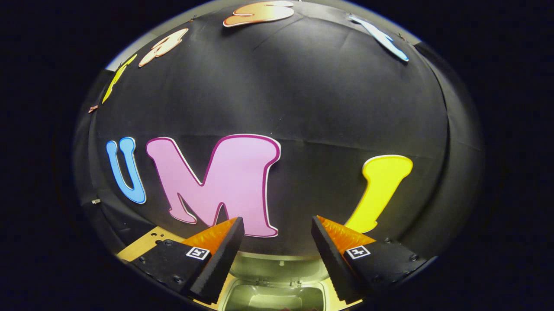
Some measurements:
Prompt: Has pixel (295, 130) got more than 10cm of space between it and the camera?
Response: yep

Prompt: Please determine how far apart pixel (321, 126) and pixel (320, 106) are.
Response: 4cm

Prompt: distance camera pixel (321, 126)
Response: 23cm

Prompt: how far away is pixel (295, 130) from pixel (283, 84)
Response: 10cm

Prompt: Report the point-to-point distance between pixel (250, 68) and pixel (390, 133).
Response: 31cm

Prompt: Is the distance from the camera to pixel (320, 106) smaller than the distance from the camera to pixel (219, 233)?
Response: nope

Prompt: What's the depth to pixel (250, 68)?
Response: 20cm

